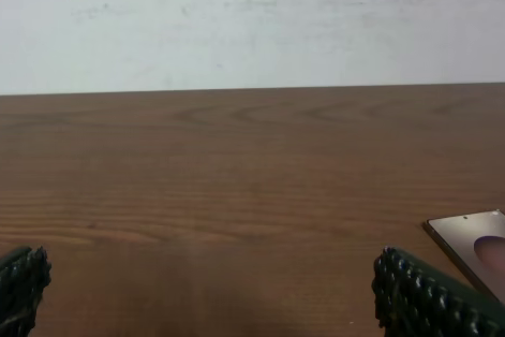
the phone seen at [502, 260] less than 16 cm from the end effector fingertips -> nope
